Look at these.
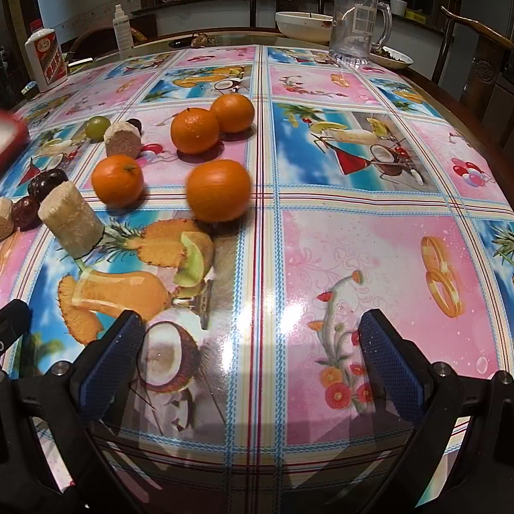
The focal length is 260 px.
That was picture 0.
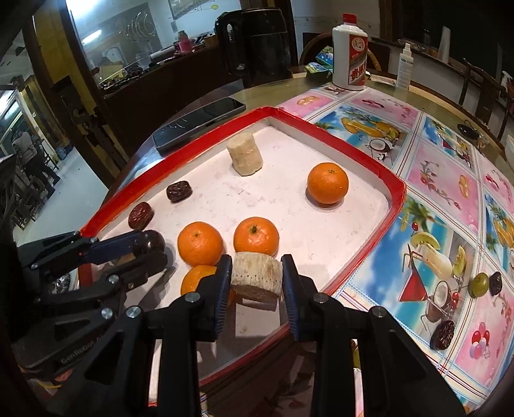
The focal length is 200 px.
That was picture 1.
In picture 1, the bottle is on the right.
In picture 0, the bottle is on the left.
